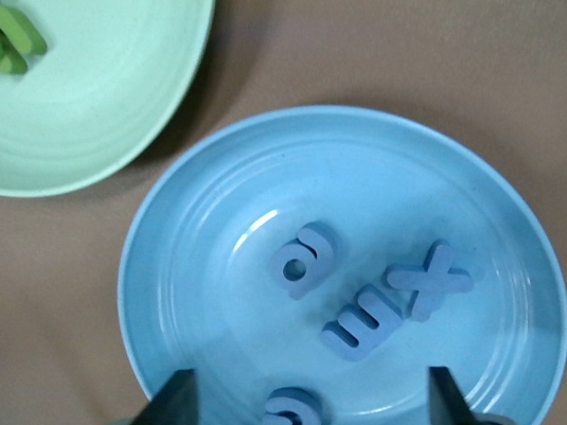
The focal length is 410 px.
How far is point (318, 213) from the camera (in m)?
0.180
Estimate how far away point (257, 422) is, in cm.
21.0
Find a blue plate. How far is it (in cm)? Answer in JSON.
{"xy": [509, 226], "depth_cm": 16.1}
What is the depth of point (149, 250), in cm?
18.4
